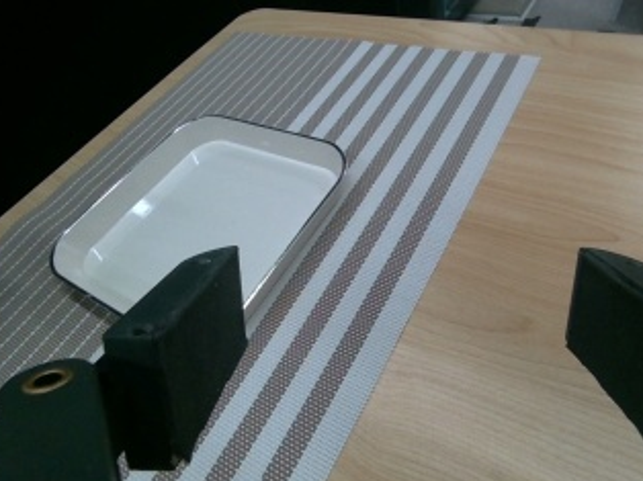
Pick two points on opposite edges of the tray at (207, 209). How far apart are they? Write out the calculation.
Physical span ≈ 15.2 cm
Edges: (114, 310), (290, 134)
Span in the image = sqrt((290 - 114)^2 + (310 - 134)^2) = 249 px
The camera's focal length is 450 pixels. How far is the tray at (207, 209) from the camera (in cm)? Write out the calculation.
Distance = focal length * physical span / span in the image = 450 * 15.2 / 249 = 27.5 cm
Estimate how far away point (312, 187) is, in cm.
28.3
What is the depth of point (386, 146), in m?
0.293
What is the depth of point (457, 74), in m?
0.325
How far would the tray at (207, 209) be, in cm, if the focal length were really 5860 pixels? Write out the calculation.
Distance = focal length * physical span / span in the image = 5860 * 15.2 / 249 = 357.7 cm
